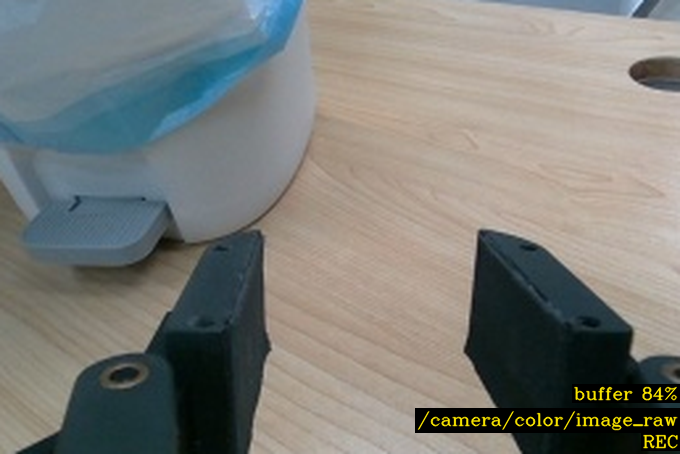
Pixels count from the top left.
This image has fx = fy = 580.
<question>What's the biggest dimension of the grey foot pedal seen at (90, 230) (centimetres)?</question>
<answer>7.0</answer>
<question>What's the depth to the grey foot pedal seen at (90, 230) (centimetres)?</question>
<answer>26.9</answer>
